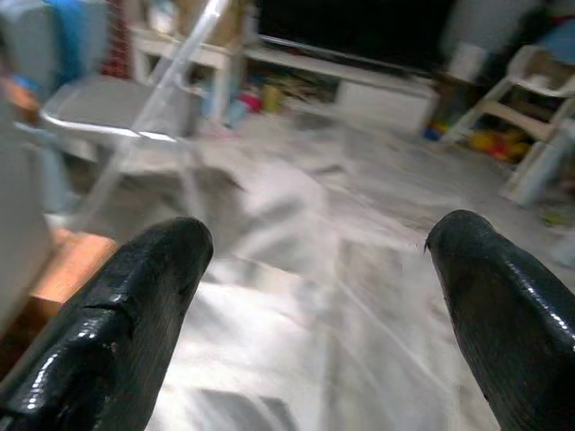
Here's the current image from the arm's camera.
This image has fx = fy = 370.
As far as I can tell, point (334,345) is 998 mm from the camera.
The depth of point (46,73) minus the depth of point (202,391) comes out to 143 mm.
As for point (276,352) and point (359,312), the farther away is point (359,312).
From where the picture was taken, point (317,334) is about 1013 mm away.
In this image, the depth of point (359,304) is roughly 1138 mm.
